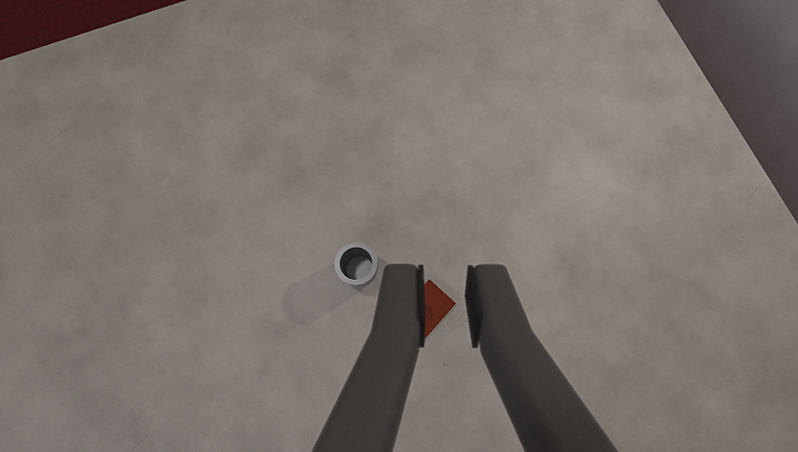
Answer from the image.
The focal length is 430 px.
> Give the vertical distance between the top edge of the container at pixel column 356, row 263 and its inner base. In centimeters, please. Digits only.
4.4
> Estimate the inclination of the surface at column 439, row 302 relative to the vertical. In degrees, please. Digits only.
90
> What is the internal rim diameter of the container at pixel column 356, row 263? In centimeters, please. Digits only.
3.2
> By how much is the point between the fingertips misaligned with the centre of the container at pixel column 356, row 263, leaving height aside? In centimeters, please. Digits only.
7.2
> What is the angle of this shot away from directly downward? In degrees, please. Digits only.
13
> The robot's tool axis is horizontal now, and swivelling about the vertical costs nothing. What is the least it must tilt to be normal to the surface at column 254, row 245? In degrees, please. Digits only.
90
